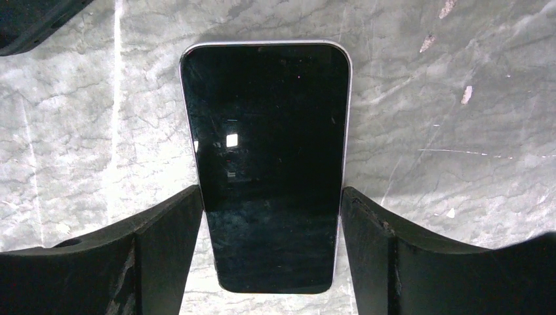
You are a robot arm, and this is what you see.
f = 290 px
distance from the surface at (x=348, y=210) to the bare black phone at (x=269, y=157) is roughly 4.4 cm
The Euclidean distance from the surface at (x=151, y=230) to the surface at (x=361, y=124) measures 9.9 cm.
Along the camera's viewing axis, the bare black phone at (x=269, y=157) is 13.5 cm out.
